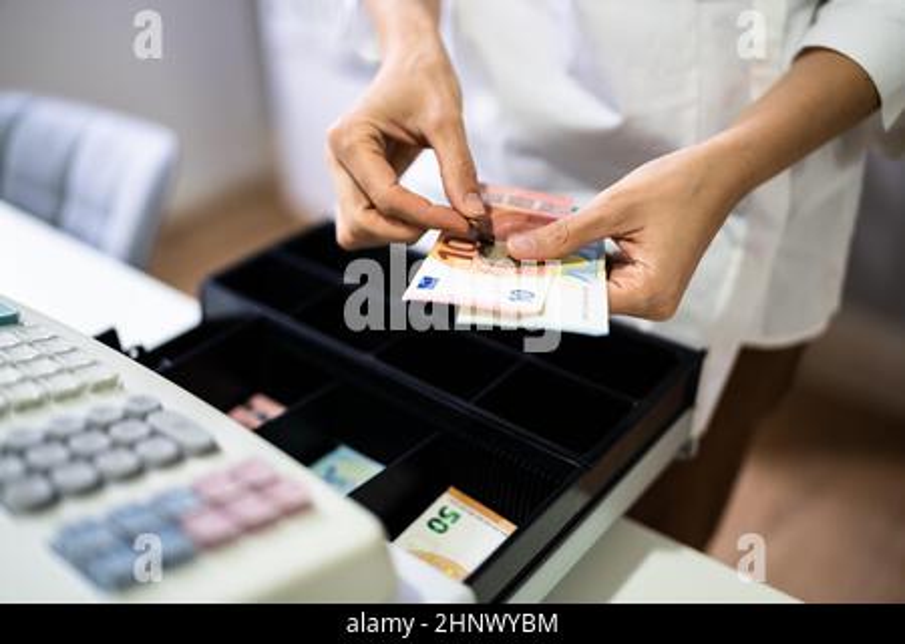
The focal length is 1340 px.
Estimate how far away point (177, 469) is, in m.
0.656
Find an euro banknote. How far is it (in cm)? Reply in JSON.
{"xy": [455, 534], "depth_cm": 84.6}
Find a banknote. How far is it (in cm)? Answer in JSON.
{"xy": [489, 258], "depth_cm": 82.3}
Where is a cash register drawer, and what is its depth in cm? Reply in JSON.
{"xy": [431, 399], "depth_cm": 85.6}
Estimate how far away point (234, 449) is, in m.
0.669
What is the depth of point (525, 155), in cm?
100.9
